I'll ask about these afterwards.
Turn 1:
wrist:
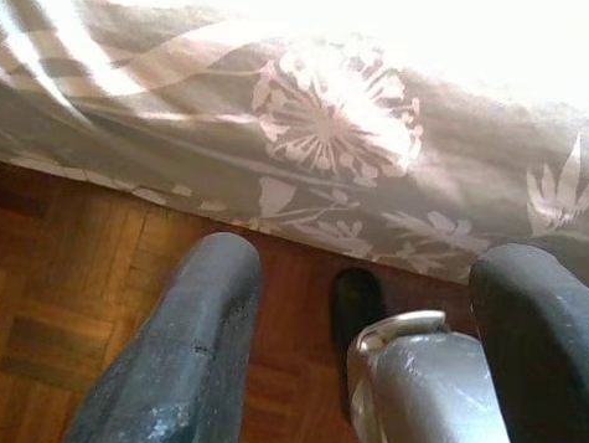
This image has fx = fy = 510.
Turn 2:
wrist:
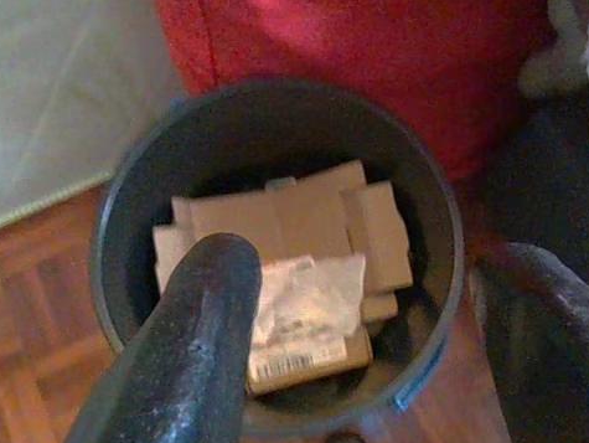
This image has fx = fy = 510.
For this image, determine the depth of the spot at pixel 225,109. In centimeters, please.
46 cm

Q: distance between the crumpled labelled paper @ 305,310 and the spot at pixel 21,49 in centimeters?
37 cm

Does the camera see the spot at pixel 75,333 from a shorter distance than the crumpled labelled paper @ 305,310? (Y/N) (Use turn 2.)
N

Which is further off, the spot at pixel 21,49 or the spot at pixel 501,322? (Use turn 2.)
the spot at pixel 21,49

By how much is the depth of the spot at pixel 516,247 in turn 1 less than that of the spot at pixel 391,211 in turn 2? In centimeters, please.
40 cm

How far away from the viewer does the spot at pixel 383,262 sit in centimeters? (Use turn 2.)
49 cm

